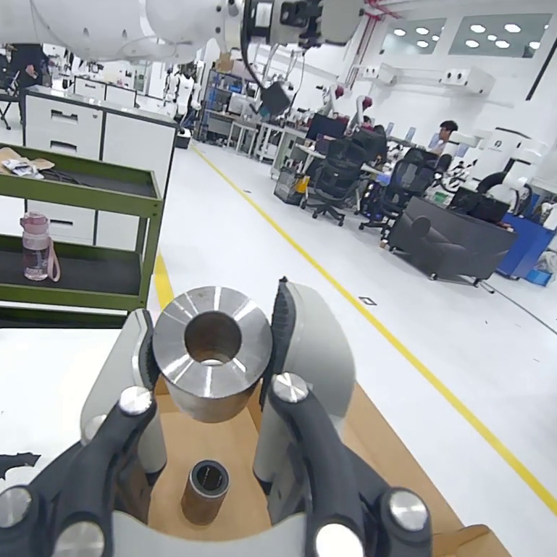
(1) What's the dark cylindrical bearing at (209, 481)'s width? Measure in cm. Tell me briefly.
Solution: About 4.7 centimetres.
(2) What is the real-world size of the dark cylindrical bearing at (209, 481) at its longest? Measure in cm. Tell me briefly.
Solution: Around 8.3 centimetres, longest side.
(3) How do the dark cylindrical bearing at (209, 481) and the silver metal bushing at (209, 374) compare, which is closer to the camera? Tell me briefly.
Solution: The closer one is the silver metal bushing.
